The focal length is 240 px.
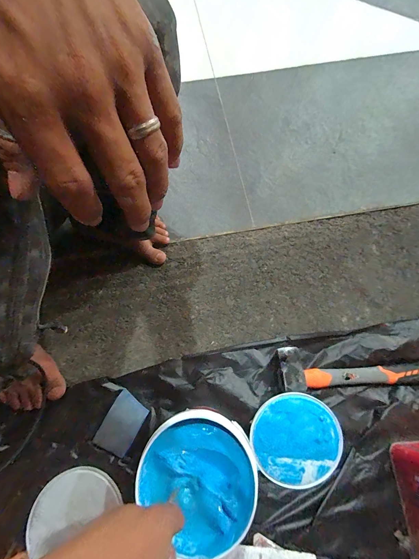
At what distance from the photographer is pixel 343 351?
442 millimetres

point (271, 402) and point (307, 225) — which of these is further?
point (307, 225)

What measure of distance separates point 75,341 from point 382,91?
3.408 ft

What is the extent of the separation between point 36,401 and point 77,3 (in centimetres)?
51.9

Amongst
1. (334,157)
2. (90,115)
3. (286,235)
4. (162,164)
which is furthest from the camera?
(334,157)

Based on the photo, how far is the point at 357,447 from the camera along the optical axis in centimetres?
40.3

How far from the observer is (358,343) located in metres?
0.44

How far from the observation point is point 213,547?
28.4 cm

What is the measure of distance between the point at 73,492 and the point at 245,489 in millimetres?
283

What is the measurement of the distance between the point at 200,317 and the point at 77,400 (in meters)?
0.26

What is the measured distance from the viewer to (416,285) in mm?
498

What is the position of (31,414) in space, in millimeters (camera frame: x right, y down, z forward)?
(-307, 231, 420)

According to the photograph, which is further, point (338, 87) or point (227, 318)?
point (338, 87)

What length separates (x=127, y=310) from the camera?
0.49 metres

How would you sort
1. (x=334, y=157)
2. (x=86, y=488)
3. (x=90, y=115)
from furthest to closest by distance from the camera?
1. (x=334, y=157)
2. (x=86, y=488)
3. (x=90, y=115)

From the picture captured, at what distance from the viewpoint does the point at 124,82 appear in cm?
11.3

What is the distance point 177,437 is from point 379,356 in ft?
1.19

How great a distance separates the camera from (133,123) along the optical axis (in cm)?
12.4

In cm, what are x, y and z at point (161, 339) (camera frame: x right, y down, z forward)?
(-9.3, 11.5, 47.0)

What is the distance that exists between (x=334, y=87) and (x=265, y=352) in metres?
0.77

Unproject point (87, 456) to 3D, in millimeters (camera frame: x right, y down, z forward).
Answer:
(-204, 294, 408)

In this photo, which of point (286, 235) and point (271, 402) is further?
point (286, 235)

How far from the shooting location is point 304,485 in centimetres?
38.5
